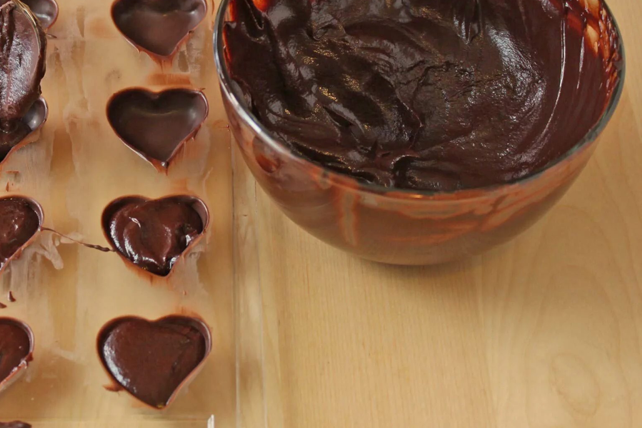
The filled chocolate heart @ (153, 355) is roughly 3.7 centimeters across.
The segment joining the glass mixing bowl @ (388, 206) and the filled chocolate heart @ (153, 355) has a length of 10.2 centimeters.
